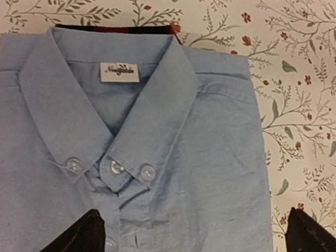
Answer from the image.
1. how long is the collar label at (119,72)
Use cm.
Around 3.3 cm
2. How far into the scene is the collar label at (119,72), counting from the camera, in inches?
Around 8.1 in
